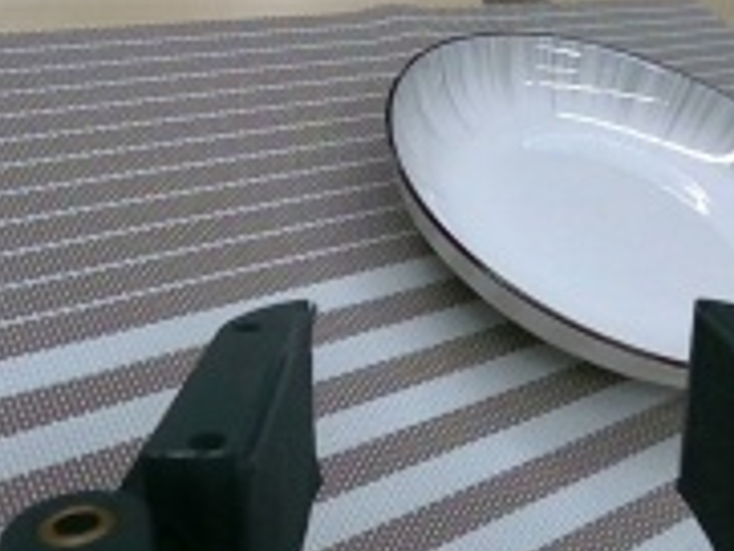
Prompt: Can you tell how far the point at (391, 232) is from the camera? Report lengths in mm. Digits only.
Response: 297

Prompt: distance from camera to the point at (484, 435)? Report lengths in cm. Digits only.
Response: 24.2

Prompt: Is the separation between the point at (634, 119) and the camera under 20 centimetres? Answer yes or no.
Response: No

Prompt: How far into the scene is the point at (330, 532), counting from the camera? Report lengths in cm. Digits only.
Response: 21.0

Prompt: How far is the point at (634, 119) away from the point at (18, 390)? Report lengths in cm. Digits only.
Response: 25.9

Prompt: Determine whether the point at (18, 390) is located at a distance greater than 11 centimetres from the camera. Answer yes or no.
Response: Yes

